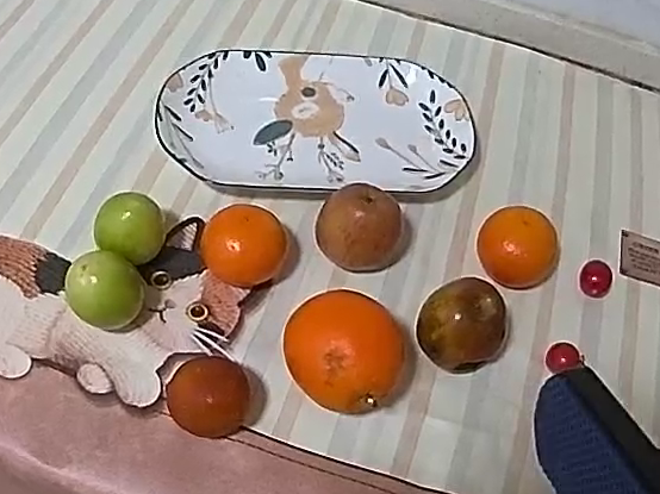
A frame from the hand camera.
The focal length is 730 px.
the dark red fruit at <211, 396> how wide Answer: The breadth of the dark red fruit at <211, 396> is about 5.5 cm.
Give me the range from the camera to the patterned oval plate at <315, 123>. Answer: The patterned oval plate at <315, 123> has a depth from the camera of 64.5 cm.
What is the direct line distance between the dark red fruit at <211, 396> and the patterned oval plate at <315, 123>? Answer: A string stretched from the dark red fruit at <211, 396> to the patterned oval plate at <315, 123> would measure 28.4 cm.
